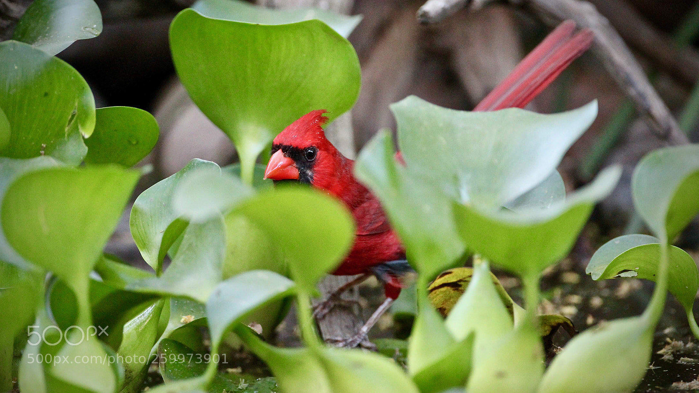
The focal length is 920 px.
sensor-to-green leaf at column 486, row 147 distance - 41 centimeters
